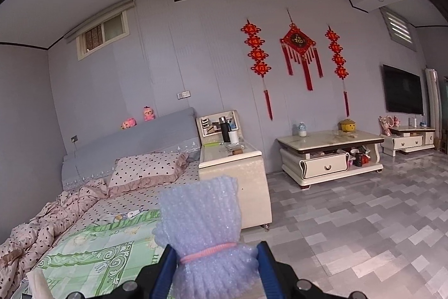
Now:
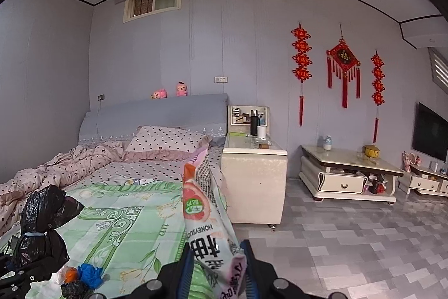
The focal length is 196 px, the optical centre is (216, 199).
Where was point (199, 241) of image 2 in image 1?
moved
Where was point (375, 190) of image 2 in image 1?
[360, 162]
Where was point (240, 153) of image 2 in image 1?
[215, 164]
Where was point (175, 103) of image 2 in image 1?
[145, 129]
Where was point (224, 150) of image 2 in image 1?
[200, 165]
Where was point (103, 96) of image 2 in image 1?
[75, 137]
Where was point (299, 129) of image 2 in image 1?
[270, 123]
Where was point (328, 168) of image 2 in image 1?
[307, 154]
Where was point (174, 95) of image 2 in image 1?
[142, 120]
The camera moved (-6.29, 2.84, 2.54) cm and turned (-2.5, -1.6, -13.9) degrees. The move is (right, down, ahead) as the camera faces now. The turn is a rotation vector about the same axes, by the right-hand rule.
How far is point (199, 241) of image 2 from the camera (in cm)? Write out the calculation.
Match in image 1: it moved, so can't triangulate
Depth ≈ 10.9 cm
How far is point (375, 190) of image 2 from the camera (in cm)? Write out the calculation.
Match in image 1: (360, 162)
Lens distortion: too large to triangulate
Depth ≈ 174.3 cm
